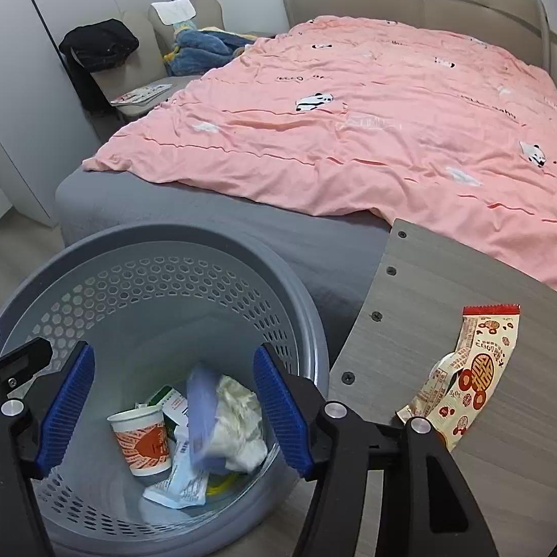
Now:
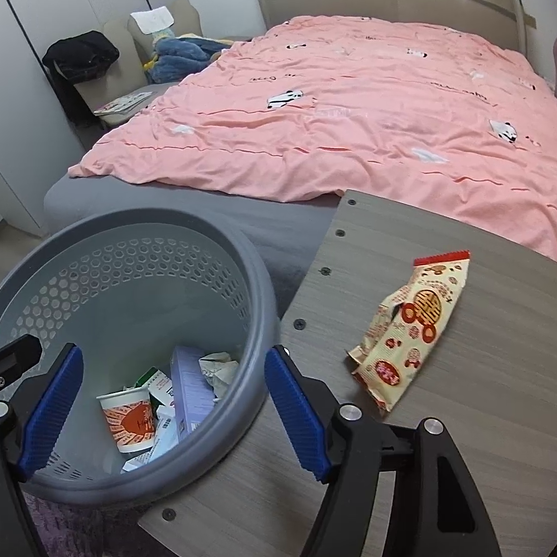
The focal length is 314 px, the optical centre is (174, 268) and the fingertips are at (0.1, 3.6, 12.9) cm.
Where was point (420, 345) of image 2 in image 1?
[470, 413]
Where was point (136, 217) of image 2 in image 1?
[163, 233]
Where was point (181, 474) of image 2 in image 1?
[214, 541]
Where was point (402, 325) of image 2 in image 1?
[458, 393]
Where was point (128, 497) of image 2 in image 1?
out of view
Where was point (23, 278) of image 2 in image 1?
[41, 287]
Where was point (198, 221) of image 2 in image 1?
[232, 243]
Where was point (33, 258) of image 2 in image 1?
[50, 267]
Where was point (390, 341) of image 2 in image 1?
[444, 410]
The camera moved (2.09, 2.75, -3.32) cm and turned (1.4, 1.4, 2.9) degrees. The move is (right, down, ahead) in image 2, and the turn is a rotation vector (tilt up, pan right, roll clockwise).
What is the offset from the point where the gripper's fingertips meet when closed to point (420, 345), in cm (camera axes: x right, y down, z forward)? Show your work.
Match in image 1: (470, 413)
Lens distortion: too large to triangulate
Depth ≈ 12.8 cm
Right of the camera ≈ 13.4 cm
Down from the camera ≈ 4.2 cm
Offset = (right, down, depth) - fingertips = (13.4, 4.2, 12.8) - (0.1, 3.6, 12.9) = (13.3, 0.6, -0.1) cm
Between the fingers? no
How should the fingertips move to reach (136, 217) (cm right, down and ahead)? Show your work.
Match in image 1: (163, 233)
Lens distortion: small
Corrected for the turn = (163, 233) rotated by (-1.4, -1.4, -2.9) degrees = (154, 242)
Disparity in y = 242 - 217 = 25 px
Pixels from centre = 242 - 268 = -26 px
Depth = (focal length × move down - pixels from centre × move ahead) / disparity = (314 × 2.75 - (-26) × (-3.32)) / 25 = (863.5 - 86.32) / 25 = 777.18 / 25 = 31.1 cm
Right of the camera = (x - centre x) × depth / focal length = (136 - 174) × 31.1 / 314 = -3.8 cm
Down from the camera = (y - centre y) × depth / focal length = (217 - 268) × 31.1 / 314 = -5.1 cm
Offset = (right, down, depth) - fingertips = (-3.8, -5.1, 31.1) - (0.1, 3.6, 12.9) = (-3.9, -8.7, 18.2) cm
Between the fingers? no
